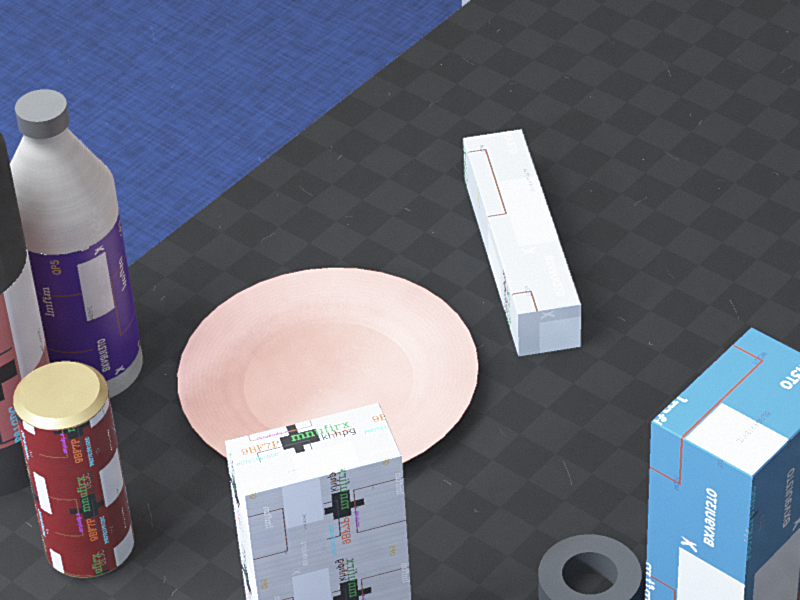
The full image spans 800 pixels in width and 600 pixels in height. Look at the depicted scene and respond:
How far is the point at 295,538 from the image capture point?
133.3 centimetres

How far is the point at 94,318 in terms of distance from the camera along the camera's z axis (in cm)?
154.0

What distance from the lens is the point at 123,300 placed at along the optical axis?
5.097 ft

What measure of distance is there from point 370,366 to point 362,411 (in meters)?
0.254

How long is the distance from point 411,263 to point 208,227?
5.67 inches

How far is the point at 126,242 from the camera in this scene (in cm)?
263.6

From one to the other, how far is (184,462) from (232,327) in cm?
11.0

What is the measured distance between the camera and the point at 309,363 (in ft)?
5.240

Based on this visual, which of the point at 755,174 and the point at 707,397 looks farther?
the point at 755,174

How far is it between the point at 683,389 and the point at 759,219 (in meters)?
0.170

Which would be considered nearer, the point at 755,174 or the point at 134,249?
the point at 755,174

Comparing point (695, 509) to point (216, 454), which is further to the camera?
point (216, 454)

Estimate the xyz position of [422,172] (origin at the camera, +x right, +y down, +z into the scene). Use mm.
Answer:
(16, -88, 1735)

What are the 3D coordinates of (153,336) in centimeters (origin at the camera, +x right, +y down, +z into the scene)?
(-15.9, 2.4, 162.7)

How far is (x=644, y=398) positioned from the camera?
1.567m

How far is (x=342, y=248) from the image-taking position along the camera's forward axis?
5.516 ft

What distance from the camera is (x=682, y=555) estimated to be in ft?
4.479

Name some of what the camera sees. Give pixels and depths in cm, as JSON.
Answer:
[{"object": "bottle", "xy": [74, 244], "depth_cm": 149.6}, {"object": "plate", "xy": [328, 358], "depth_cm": 160.0}]
